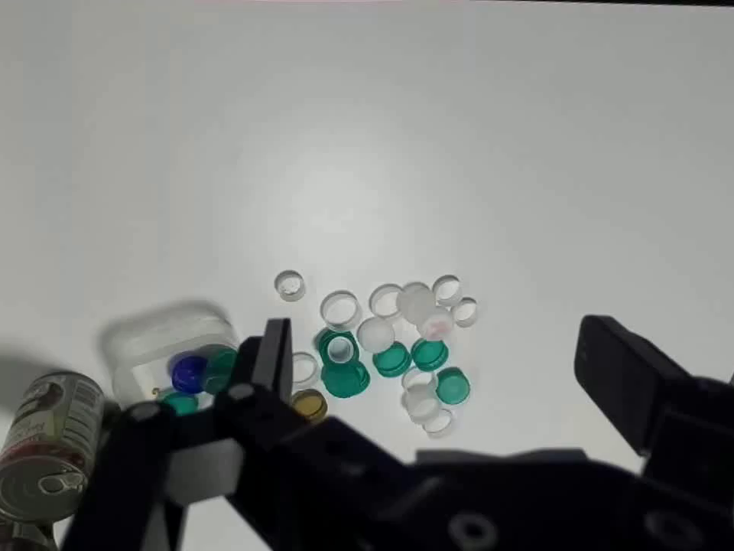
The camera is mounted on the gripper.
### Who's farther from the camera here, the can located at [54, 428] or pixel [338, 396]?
Pixel [338, 396]

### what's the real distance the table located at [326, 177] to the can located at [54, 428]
31.0 cm

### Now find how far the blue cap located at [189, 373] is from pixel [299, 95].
27.8 cm

